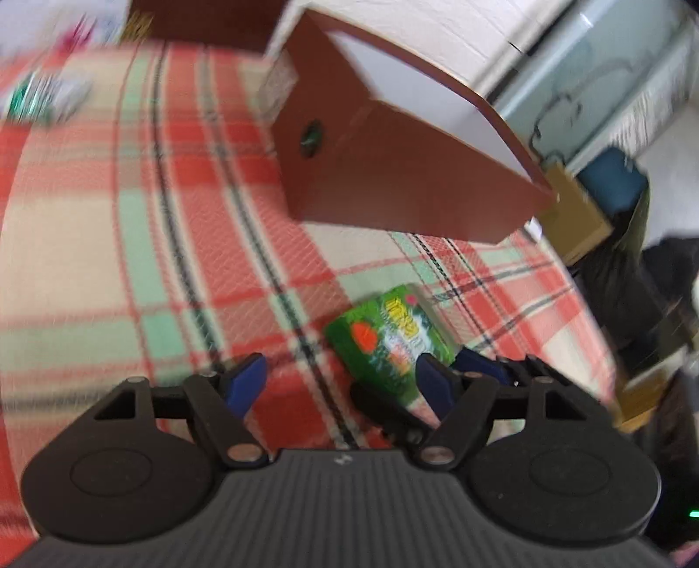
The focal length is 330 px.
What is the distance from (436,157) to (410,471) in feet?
0.62

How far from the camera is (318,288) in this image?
0.662 ft

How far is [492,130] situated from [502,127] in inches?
0.62

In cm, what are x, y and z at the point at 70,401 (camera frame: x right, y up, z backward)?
(-11.6, -5.1, -9.7)

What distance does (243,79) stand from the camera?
0.972 ft

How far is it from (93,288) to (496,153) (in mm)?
439

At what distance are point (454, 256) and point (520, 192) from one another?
0.09 metres

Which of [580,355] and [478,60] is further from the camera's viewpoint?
[478,60]

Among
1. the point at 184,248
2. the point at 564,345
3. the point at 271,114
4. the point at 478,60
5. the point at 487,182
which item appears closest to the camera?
the point at 184,248

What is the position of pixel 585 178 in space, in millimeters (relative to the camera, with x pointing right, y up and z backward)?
(1176, 501, -1173)

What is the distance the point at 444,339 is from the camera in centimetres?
19.6

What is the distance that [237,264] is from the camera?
0.18 metres

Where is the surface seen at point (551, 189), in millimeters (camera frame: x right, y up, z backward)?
(248, 109, -312)

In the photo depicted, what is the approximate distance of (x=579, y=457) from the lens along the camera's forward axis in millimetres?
48

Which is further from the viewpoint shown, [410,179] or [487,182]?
[487,182]

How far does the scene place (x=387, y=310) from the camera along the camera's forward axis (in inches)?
7.27

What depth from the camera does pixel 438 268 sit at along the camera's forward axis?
0.915 feet

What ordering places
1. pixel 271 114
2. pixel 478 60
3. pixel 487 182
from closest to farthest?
pixel 487 182 → pixel 271 114 → pixel 478 60

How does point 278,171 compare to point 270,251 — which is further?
point 278,171

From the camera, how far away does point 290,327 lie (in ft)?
0.58

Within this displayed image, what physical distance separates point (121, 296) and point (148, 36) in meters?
0.36

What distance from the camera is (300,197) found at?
0.697 ft

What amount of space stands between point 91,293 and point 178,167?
11.2cm
